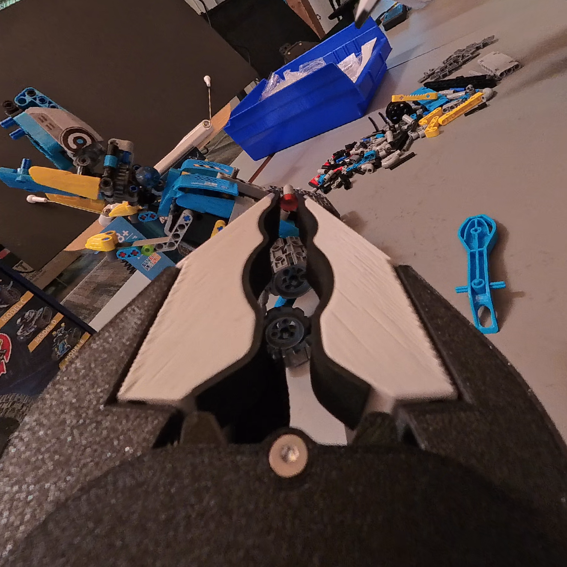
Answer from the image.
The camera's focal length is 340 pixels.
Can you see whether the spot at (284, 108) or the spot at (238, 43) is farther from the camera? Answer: The spot at (238, 43).
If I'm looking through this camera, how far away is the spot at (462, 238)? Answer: 25.1 centimetres.
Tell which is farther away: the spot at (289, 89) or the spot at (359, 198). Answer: The spot at (289, 89).
